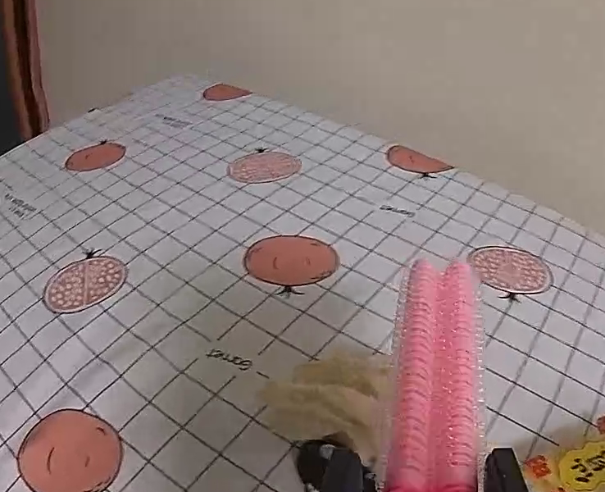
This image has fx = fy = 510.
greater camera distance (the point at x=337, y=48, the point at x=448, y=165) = the point at x=337, y=48
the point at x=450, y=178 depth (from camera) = 19.5 in
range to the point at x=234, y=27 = 28.2 in
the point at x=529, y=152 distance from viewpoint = 19.2 in
